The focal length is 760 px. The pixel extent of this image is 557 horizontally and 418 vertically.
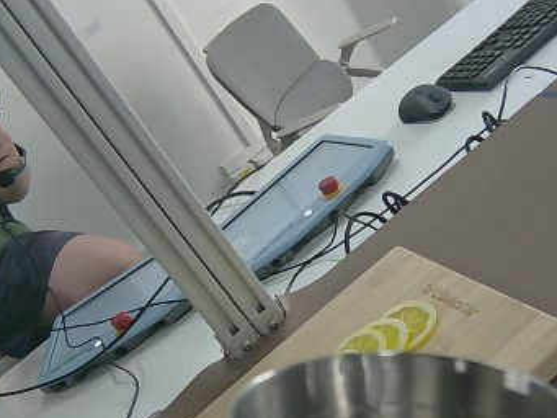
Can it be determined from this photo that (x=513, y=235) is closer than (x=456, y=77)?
Yes

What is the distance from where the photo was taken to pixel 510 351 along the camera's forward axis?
0.499 meters

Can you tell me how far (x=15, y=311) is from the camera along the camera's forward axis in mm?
1528

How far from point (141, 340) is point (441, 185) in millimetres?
550

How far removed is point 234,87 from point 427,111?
0.964 metres

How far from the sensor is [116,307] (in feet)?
3.948

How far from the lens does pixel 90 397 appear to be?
1.082 m

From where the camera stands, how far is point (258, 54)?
7.217ft

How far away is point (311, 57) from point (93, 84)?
5.901ft

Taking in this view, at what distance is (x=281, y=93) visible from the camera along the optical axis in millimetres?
2206

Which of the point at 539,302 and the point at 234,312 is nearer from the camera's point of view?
the point at 539,302

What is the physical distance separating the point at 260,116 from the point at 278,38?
1.006 feet

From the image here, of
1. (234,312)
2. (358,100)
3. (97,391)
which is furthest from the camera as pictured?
(358,100)

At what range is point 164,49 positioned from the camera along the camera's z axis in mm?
2612

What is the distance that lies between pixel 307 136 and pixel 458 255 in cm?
78.2

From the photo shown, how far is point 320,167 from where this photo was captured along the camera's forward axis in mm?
1209

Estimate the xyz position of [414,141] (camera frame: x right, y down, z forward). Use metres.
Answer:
(0.209, -0.104, 1.165)

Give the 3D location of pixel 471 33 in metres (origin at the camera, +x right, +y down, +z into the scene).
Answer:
(0.359, -0.327, 1.416)

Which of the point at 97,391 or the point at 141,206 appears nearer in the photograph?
the point at 141,206

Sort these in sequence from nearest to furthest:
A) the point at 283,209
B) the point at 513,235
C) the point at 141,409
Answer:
1. the point at 513,235
2. the point at 141,409
3. the point at 283,209

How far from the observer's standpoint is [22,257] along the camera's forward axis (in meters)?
1.543

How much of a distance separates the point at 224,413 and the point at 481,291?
0.236 metres

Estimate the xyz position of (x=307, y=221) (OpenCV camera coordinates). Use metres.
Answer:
(0.042, 0.017, 1.075)
